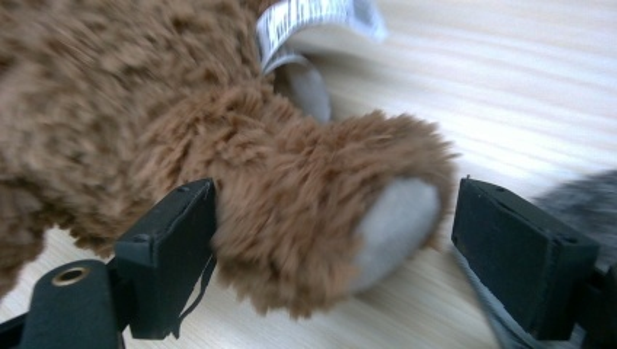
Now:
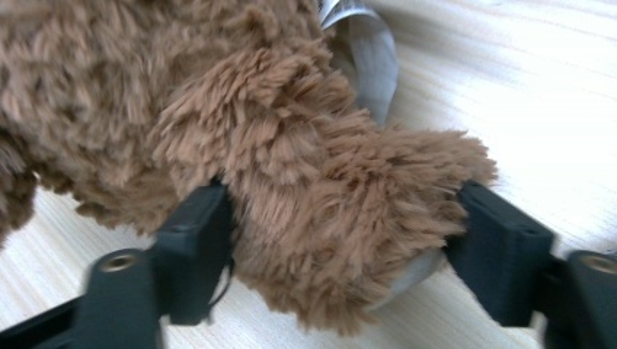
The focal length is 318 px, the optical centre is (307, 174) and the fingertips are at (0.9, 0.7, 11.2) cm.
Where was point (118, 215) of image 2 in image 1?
[112, 243]
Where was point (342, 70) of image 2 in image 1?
[282, 94]
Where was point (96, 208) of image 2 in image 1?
[92, 240]
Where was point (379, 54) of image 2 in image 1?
[313, 87]
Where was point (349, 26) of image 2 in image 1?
[288, 70]
